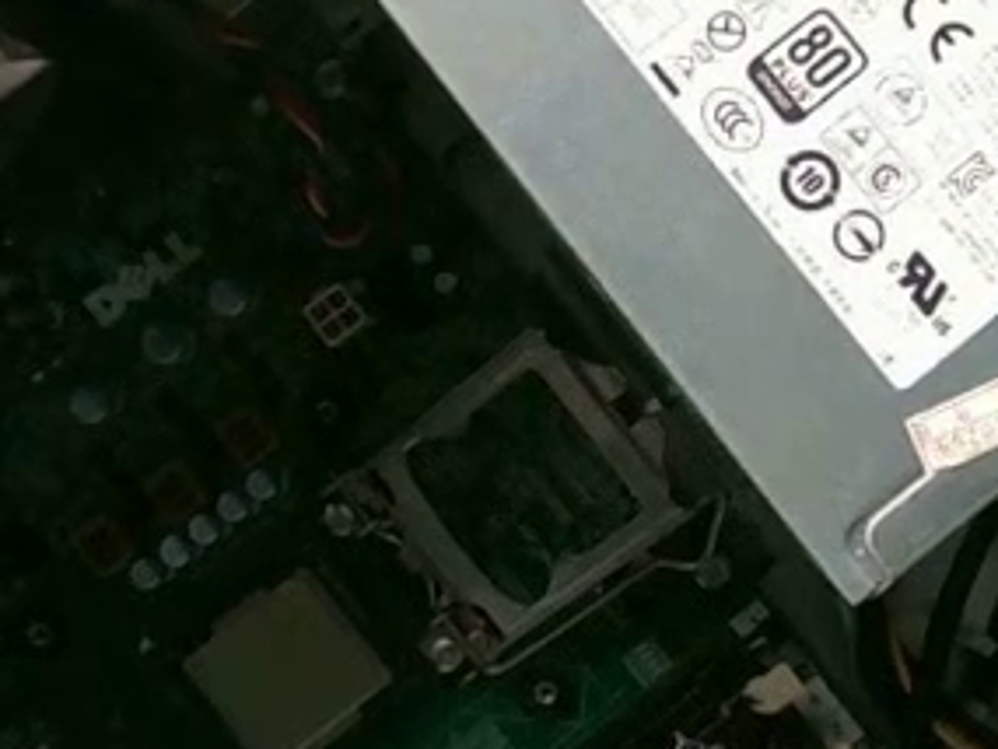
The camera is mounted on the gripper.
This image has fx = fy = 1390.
To move the cpu away from the middle of the image, do I slide it left or right?
A) right
B) left
=> B
With 12 o'clock as straight ahead, which is closer to the direction of the cpu for a viewer in front of the camera looking back at it: 9 o'clock or 3 o'clock?
A) 3 o'clock
B) 9 o'clock
=> A
